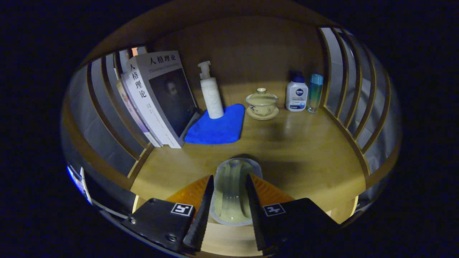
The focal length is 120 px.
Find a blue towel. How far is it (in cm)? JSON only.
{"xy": [217, 131], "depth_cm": 26.1}
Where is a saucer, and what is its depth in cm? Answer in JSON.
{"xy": [252, 115], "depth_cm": 29.5}
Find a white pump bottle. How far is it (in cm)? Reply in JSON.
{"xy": [211, 93], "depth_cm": 28.2}
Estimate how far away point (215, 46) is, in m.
0.220
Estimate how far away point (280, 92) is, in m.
0.301
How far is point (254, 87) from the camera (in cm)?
30.6
